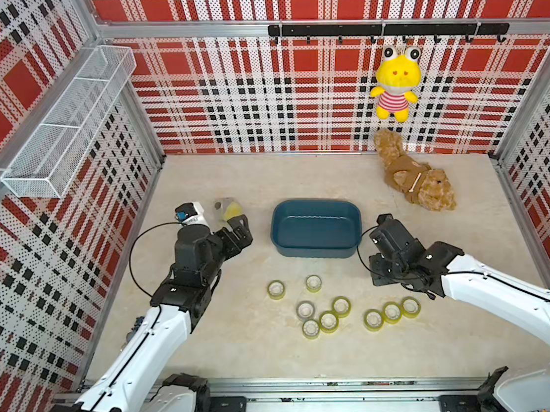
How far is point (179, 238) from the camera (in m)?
0.625
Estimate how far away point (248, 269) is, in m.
0.967
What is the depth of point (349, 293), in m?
0.925
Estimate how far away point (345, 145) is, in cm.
128.7
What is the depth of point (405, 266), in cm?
64.8
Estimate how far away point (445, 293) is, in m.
0.586
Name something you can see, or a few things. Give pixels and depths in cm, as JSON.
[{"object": "yellow tape roll one", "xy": [275, 290], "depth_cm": 92.4}, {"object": "yellow tape roll seven", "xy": [374, 320], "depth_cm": 87.7}, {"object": "yellow tape roll four", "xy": [341, 306], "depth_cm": 90.4}, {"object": "yellow tape roll two", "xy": [313, 283], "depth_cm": 93.9}, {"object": "yellow tape roll six", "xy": [328, 321], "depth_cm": 87.9}, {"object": "brown teddy bear plush", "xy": [425, 186], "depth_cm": 103.7}]
